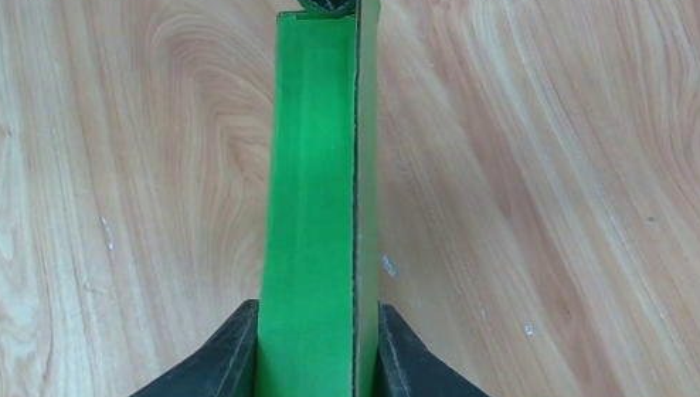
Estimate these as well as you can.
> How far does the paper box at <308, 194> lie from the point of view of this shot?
12.9 centimeters
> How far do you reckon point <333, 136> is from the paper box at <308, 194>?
1.6 centimeters
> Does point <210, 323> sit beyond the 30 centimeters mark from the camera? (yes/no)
no
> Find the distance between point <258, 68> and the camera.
24.4 centimeters
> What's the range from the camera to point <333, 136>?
13.7 centimeters
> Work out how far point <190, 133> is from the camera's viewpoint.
23.2 centimeters
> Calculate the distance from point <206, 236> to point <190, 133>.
4.2 centimeters
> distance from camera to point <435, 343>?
20.9 centimeters
